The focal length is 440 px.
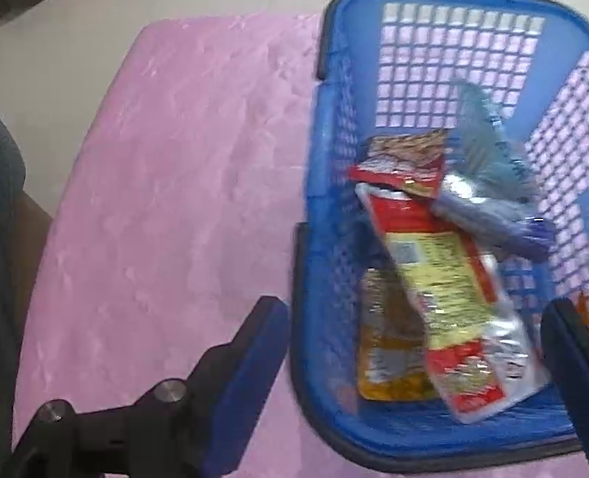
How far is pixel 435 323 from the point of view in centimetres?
19.8

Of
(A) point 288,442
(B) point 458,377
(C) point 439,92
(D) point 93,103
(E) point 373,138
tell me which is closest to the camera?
(B) point 458,377

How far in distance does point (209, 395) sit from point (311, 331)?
66 millimetres

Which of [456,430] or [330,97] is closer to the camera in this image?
[456,430]

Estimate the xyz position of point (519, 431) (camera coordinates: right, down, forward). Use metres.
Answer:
(0.067, 0.064, 0.118)

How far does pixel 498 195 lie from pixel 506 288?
0.065 m

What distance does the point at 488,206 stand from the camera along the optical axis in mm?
223

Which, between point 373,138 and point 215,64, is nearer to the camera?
point 373,138

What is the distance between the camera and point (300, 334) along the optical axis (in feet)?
0.476

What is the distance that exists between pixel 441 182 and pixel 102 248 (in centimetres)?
24.1

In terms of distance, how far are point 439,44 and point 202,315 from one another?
0.230 metres

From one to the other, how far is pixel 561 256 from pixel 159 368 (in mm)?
260

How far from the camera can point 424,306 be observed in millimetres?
202

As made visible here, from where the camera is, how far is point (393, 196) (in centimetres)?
23.6

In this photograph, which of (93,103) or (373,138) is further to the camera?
(93,103)

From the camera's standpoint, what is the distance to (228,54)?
384mm

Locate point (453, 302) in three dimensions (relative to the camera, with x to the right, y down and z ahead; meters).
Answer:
(0.077, 0.032, 0.205)

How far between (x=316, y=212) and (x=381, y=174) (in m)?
0.094

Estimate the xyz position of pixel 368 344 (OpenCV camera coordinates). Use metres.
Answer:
(0.040, 0.061, 0.246)

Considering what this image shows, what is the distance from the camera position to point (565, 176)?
230 mm

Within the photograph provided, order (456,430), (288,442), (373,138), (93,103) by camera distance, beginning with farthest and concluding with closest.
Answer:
(93,103), (373,138), (288,442), (456,430)

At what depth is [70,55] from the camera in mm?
1095

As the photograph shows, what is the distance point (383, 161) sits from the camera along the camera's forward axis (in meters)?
0.262
